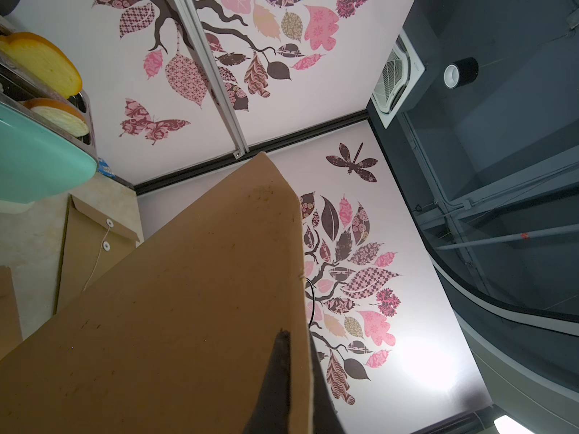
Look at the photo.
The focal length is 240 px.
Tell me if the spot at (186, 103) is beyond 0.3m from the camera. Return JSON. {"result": true}
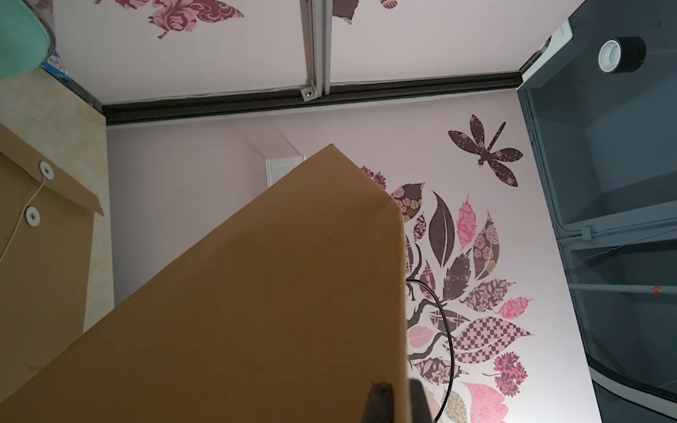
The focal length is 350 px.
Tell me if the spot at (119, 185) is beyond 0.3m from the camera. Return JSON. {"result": true}
